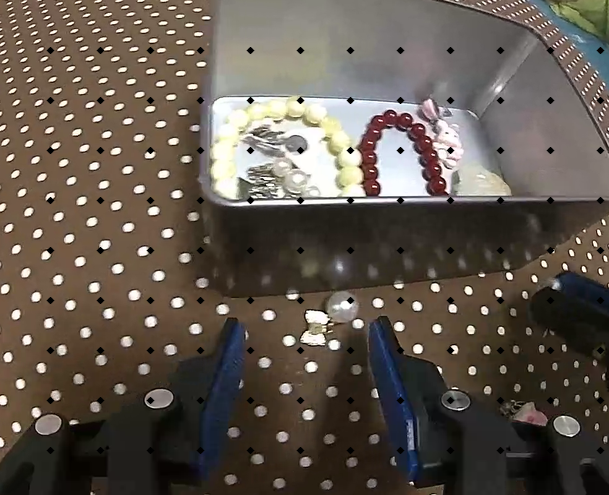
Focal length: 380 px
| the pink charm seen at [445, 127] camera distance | 6.9 inches |
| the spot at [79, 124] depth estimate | 5.9 inches |
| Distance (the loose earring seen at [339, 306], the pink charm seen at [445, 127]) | 4.3 inches |
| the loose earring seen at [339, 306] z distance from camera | 5.2 inches |
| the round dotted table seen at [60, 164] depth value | 5.6 inches |
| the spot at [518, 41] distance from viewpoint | 5.5 inches |
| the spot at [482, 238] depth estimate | 4.3 inches |
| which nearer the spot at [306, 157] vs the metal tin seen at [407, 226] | The metal tin seen at [407, 226] |
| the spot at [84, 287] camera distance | 4.9 inches |
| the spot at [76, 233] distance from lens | 5.2 inches |
